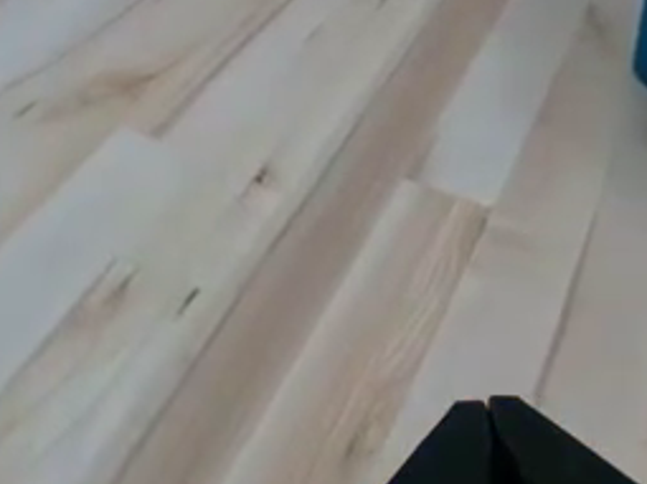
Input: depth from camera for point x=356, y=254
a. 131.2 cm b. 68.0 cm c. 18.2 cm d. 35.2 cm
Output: d
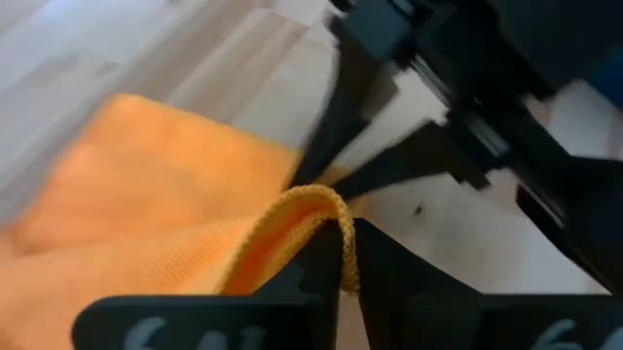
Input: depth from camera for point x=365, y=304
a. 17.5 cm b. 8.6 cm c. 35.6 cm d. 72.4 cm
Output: b
